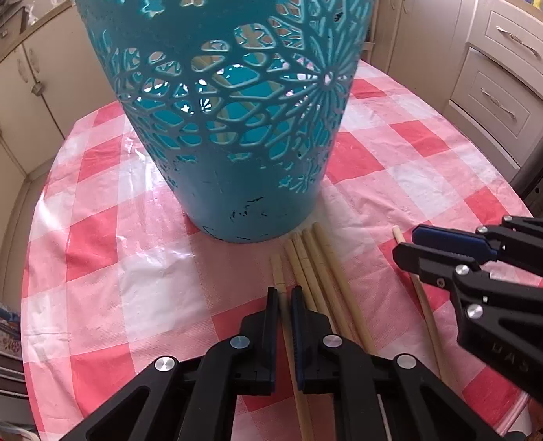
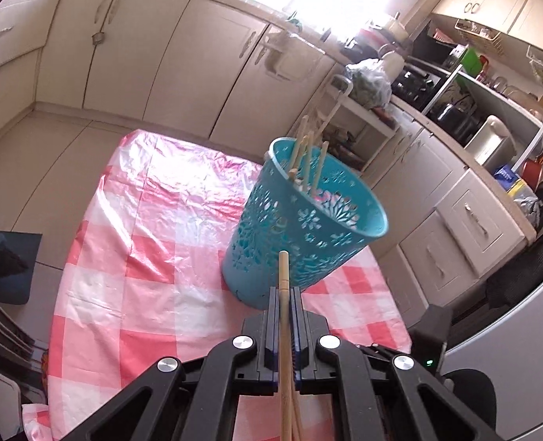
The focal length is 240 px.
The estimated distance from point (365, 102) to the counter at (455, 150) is 42.7 centimetres.
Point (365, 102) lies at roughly 88.6 centimetres from the camera.
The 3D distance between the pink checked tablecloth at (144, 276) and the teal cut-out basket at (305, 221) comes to 17.4 centimetres.
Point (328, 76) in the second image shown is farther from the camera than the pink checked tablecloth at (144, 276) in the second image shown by 79.7 centimetres.
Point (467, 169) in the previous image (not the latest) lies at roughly 18.8 centimetres from the camera.
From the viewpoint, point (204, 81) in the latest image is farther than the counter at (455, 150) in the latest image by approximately 23.0 centimetres.
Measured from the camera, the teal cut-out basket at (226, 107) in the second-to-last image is 6.9 centimetres away.
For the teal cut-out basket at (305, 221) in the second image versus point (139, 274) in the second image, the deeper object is point (139, 274) in the second image.
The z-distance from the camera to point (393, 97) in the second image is 109.0 centimetres.
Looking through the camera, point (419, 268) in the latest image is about 80.5 centimetres away.
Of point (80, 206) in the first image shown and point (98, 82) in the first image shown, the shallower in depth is point (80, 206) in the first image shown.
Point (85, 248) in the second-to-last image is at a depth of 14.7 centimetres.
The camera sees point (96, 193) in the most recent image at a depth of 24.6 centimetres.
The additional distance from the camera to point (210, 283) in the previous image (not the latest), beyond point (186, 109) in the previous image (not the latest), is 6.3 centimetres.
